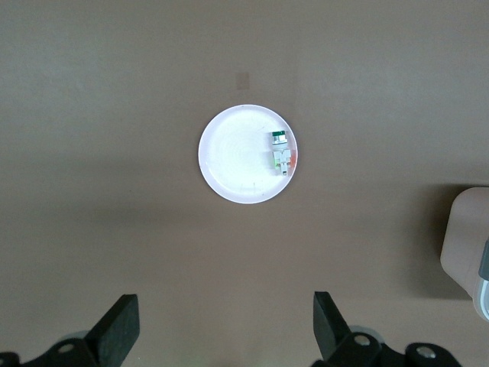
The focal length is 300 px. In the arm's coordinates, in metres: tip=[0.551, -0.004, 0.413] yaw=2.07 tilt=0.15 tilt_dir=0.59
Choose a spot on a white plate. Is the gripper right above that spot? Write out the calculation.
White plate: pixel (238, 170)
Where the gripper would land: (238, 169)
Gap right in the picture ≈ 0.000 m
Gap up in the picture ≈ -0.001 m
Picture right, in the arm's axes = (cos(yaw), sin(yaw)) = (cos(2.07), sin(2.07)) = (-0.479, 0.878)
Picture up, in the arm's axes = (-sin(yaw), cos(yaw)) = (-0.878, -0.479)
Move = gap right · picture right + gap up · picture up = 0.000 · (-0.479, 0.878) + (-0.001) · (-0.878, -0.479) = (0.001, 0.000) m
New position = tip + move = (0.551, -0.004) + (0.001, 0.000) = (0.552, -0.004) m
Length of the move = √(0.001² + 0.000²) = 0.001 m
Lined up (within 0.02 m)? 0.001 < 0.02, so yes
